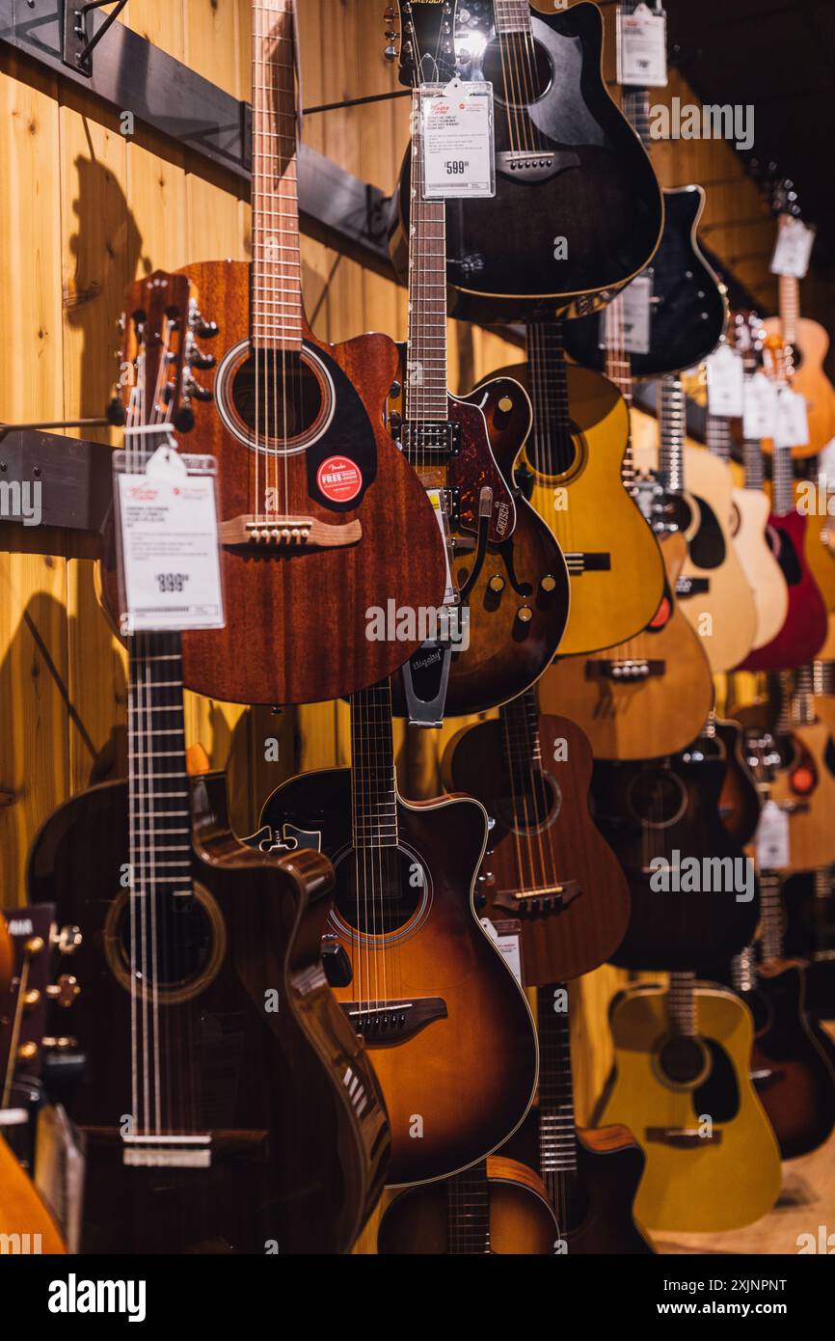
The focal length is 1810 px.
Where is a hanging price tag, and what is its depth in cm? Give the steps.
Position in the image: (168, 542)
Edge pixels: (161, 447), (175, 630)
Span in the image = √((175 − 161)² + (630 − 447)²) = 184 px
True span ≈ 19.5 cm
Depth = focal length × true span / span in the image = 1810 × 19.5 / 184 = 191.8 cm
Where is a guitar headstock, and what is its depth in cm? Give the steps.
Position in the image: (160, 354)
Edge pixels: (154, 424), (165, 272)
Span in the image = √((165 − 154)² + (424 − 272)²) = 152 px
True span ≈ 16.2 cm
Depth = focal length × true span / span in the image = 1810 × 16.2 / 152 = 192.9 cm
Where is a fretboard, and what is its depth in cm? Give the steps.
Position in the image: (426, 296)
Edge pixels: (416, 93), (418, 463)
Span in the image = √((418 − 416)² + (463 − 93)²) = 370 px
True span ≈ 45.8 cm
Depth = focal length × true span / span in the image = 1810 × 45.8 / 370 = 224.0 cm
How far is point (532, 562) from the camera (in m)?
2.298
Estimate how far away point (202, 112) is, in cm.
229.8
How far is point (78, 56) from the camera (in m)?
2.075
